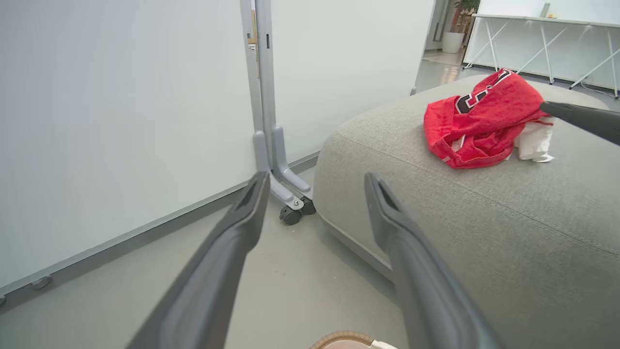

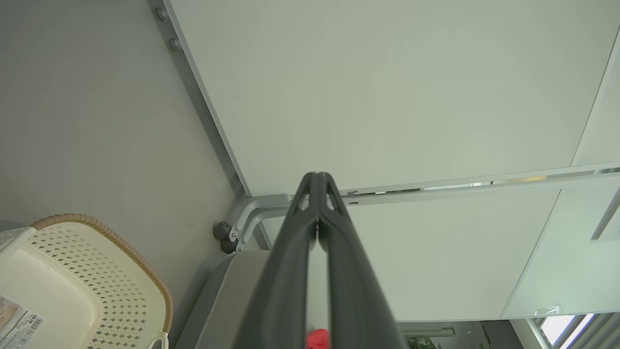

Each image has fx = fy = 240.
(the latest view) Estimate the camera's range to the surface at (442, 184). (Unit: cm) Depth: 85.0 cm.
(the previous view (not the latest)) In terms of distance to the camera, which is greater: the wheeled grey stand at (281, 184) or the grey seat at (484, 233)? The wheeled grey stand is deeper.
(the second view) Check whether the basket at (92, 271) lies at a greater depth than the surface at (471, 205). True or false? False.
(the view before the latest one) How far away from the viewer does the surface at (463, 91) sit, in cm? Approximately 66.8 cm.
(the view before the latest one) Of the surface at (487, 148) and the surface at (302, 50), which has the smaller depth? Closer: the surface at (487, 148)
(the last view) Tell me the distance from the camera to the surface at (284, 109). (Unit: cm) 74.4 cm.
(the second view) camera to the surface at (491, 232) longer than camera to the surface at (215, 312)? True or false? True.
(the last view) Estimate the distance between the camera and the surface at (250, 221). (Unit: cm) The surface at (250, 221) sits about 94.2 cm away.
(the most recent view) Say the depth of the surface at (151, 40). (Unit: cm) It's roughly 63.6 cm from the lens.
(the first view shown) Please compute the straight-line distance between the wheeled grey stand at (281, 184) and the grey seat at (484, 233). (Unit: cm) approx 54.9 cm
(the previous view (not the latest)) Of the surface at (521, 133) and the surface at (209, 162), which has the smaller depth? The closer one is the surface at (521, 133).
